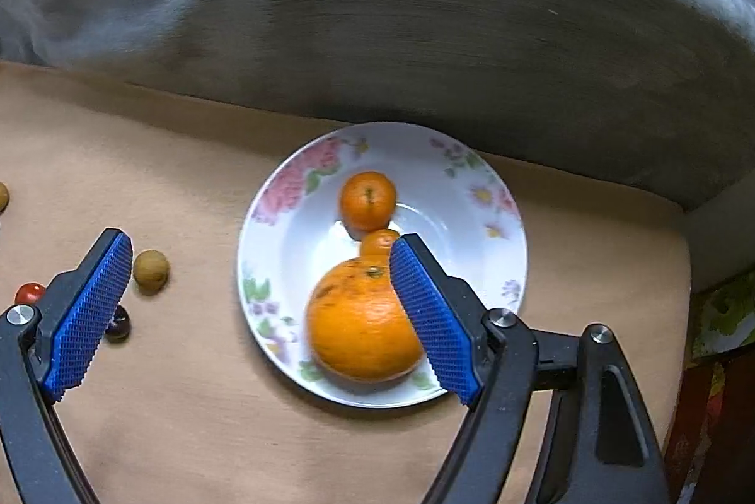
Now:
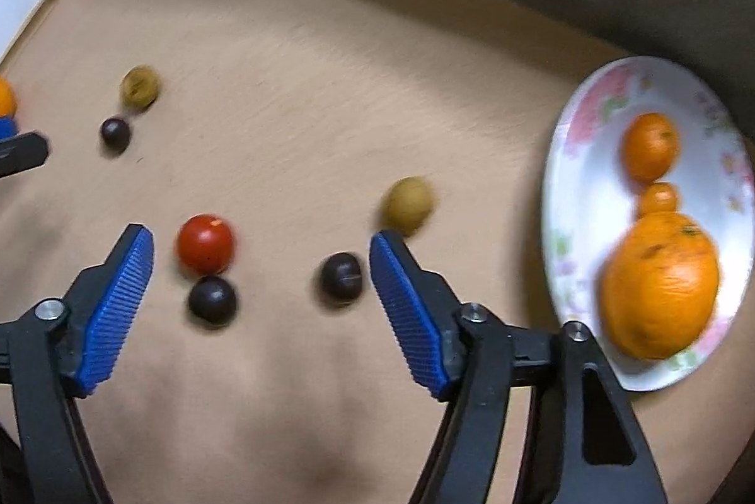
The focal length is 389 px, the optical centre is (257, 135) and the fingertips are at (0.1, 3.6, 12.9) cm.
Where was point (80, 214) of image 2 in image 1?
out of view
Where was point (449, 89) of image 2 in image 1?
[187, 181]
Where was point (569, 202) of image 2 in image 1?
[269, 258]
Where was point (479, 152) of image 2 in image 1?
[208, 227]
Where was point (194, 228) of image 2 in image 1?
[25, 292]
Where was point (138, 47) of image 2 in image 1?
out of view
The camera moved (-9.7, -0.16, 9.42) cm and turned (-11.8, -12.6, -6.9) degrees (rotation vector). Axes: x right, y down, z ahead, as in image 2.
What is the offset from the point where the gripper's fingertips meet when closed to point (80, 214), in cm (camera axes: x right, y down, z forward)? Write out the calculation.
Match in image 1: out of view, so can't triangulate
Depth ≈ 25.3 cm
Right of the camera ≈ -12.6 cm
Down from the camera ≈ 5.6 cm
From the fingertips = (right, down, depth) - fingertips = (-12.6, 5.6, 25.3) - (0.1, 3.6, 12.9) = (-12.7, 2.0, 12.4) cm
If I closed now, would that point be between the fingertips? no
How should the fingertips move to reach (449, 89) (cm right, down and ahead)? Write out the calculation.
Match in image 1: (187, 181)
Lens distortion: too large to triangulate
Depth ≈ 19.9 cm
Right of the camera ≈ 10.8 cm
Down from the camera ≈ -2.6 cm
From the fingertips = (right, down, depth) - fingertips = (10.8, -2.6, 19.9) - (0.1, 3.6, 12.9) = (10.7, -6.2, 7.0) cm
If I closed now, would that point be between the fingertips? no
